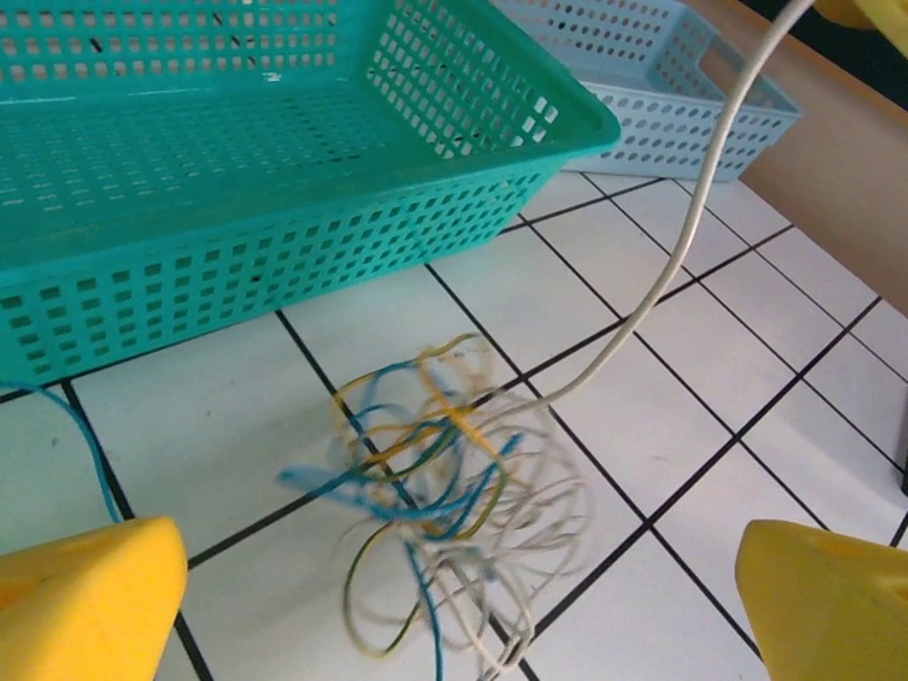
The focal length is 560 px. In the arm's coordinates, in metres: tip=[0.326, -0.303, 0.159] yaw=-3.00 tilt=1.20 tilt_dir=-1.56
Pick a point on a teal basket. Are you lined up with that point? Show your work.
Teal basket: at (213, 270)
Going straight down, the gripper lands: below the picture
Error right in the picture ≈ -0.074 m
Error up in the picture ≈ 0.132 m
Picture right, in the arm's axes = (cos(yaw), sin(yaw)) = (cos(-3.00), sin(-3.00)) = (-0.990, -0.141)
Picture up, in the arm's axes = (-sin(yaw), cos(yaw)) = (0.141, -0.990)
Move = error right × picture right + error up × picture up = -0.074 × (-0.990, -0.141) + 0.132 × (0.141, -0.990) = (0.092, -0.120) m
Target = tip + move = (0.326, -0.303) + (0.092, -0.120) = (0.418, -0.423) m
Length of the move = √(0.092² + (-0.120)²) = 0.151 m
Lined up (within 0.02 m)? 0.151 ≥ 0.02, so no
